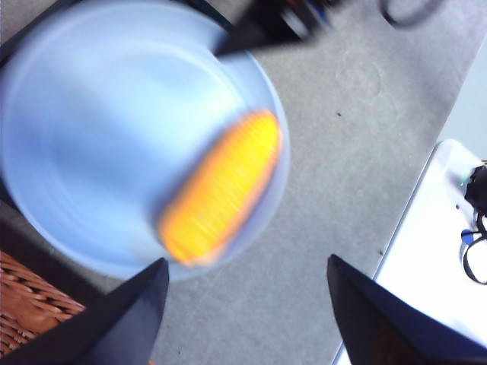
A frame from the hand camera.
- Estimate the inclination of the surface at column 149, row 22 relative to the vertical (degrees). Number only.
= 69
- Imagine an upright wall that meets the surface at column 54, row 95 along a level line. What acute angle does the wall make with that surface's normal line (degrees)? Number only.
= 16
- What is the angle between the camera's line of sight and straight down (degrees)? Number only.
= 21
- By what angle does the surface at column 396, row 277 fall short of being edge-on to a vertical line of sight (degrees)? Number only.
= 89
